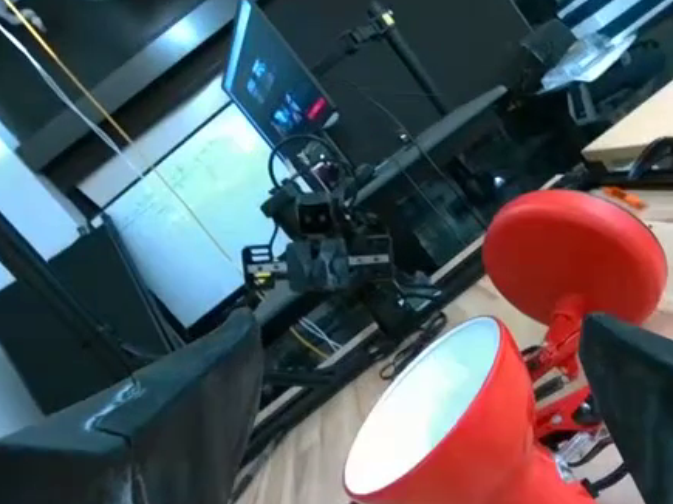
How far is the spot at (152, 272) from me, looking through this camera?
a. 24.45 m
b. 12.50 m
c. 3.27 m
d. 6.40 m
c.
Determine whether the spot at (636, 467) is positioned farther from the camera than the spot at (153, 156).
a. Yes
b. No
b.
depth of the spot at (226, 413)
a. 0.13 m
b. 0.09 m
b.
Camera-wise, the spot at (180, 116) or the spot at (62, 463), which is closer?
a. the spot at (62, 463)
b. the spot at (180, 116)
a.
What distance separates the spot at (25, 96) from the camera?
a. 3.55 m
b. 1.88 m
a.
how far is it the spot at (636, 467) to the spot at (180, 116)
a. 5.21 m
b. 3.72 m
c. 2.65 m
b.
